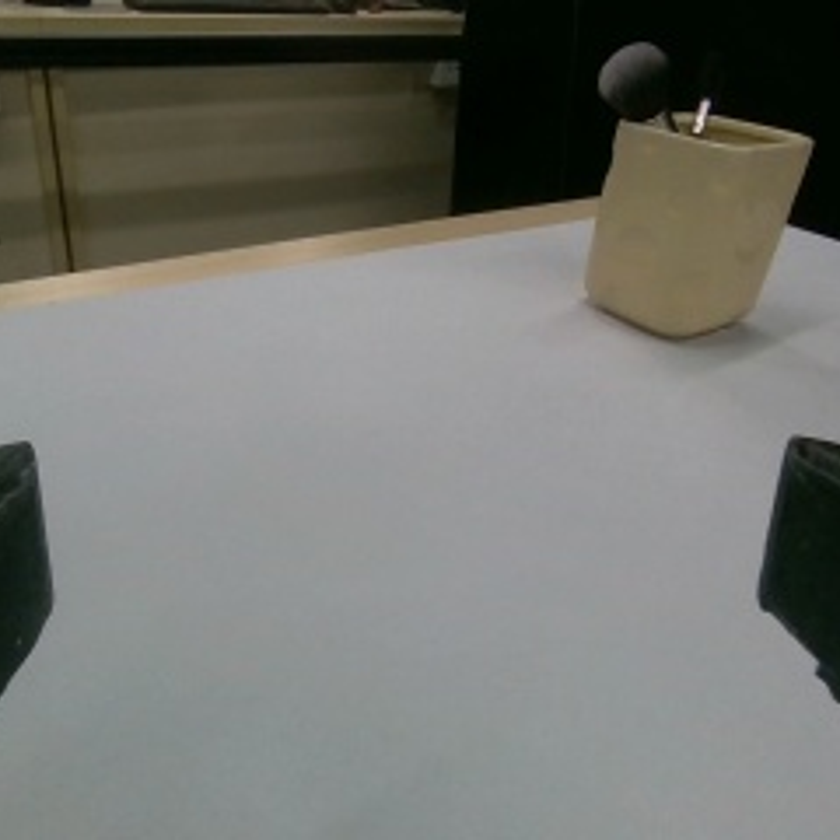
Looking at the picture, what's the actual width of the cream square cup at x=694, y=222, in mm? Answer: ~99 mm
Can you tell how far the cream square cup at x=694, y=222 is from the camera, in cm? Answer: ~39.8 cm
